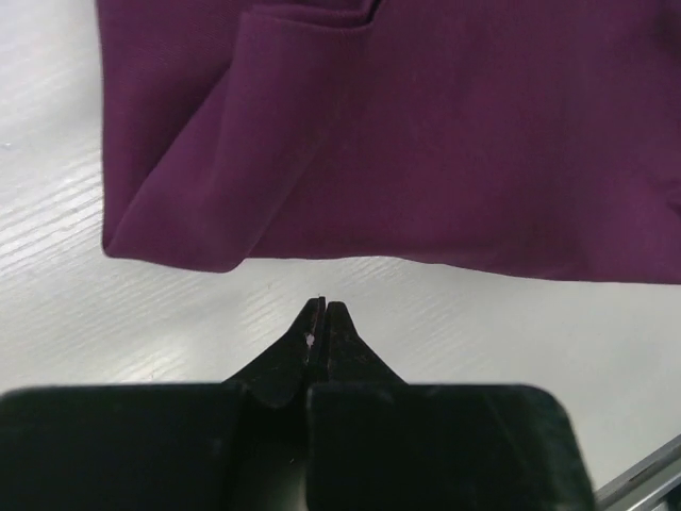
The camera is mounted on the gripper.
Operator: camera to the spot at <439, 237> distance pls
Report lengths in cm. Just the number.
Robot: 18.9
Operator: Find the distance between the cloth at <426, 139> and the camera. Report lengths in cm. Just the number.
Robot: 17.2
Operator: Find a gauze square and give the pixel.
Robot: Not in the image.
